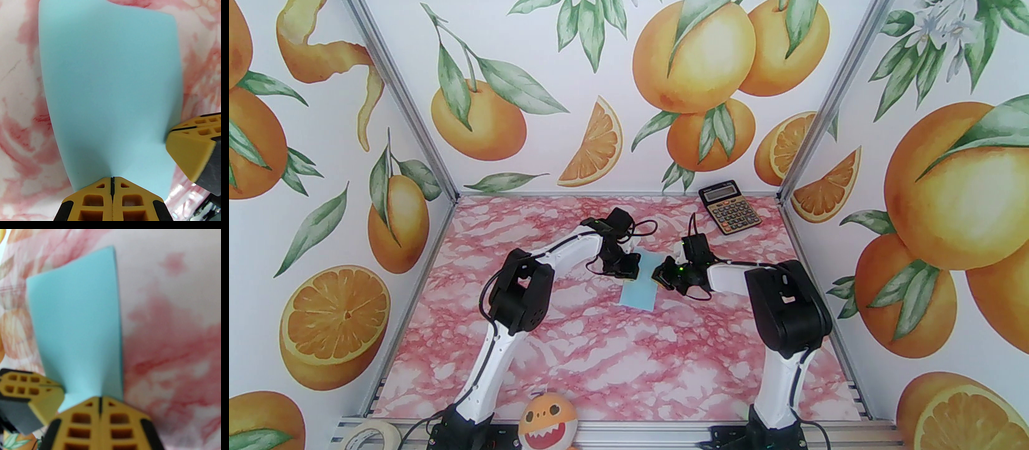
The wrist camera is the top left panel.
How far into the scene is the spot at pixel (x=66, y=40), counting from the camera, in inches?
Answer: approximately 2.4 in
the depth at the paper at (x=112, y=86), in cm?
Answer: approximately 7.7 cm
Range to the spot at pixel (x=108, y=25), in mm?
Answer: approximately 67 mm
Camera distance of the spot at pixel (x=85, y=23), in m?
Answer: approximately 0.062 m
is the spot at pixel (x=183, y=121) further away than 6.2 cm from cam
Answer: yes
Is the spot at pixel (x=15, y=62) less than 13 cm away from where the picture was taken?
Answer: yes
